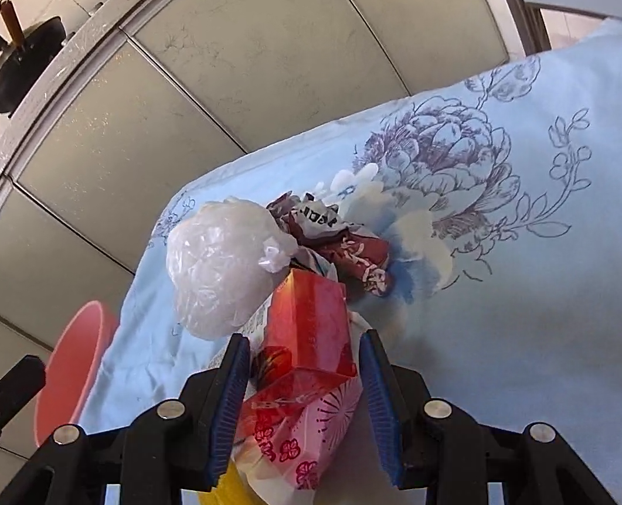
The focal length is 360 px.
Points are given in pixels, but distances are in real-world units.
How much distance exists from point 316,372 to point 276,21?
71.5 cm

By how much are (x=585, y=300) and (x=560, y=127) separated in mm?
105

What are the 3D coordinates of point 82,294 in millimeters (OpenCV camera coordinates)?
(-569, 108, 770)

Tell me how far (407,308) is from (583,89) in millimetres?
168

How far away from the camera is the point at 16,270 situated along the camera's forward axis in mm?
662

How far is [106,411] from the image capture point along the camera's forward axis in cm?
27.6

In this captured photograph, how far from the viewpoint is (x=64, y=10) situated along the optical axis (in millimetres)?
779

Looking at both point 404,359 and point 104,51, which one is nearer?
point 404,359

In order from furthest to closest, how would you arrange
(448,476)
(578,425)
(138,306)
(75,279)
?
(75,279) → (138,306) → (578,425) → (448,476)

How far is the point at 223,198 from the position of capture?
0.341 m

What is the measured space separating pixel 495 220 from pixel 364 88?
2.282 ft

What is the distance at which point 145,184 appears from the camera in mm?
701

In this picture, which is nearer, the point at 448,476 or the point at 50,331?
the point at 448,476

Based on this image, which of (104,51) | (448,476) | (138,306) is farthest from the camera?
(104,51)

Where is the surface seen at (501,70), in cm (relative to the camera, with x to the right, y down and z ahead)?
(12.3, -11.7, 18.8)

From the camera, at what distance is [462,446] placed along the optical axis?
64mm

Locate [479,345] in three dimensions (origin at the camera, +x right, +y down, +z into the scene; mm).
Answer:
(73, 40, 141)

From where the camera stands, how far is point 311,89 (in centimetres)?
72.3

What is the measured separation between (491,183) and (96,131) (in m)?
0.704

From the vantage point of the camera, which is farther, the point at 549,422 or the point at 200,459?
the point at 549,422

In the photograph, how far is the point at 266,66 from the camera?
66.1 cm

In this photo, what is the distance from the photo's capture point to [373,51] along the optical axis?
71.7 cm

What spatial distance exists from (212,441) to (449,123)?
0.217 m
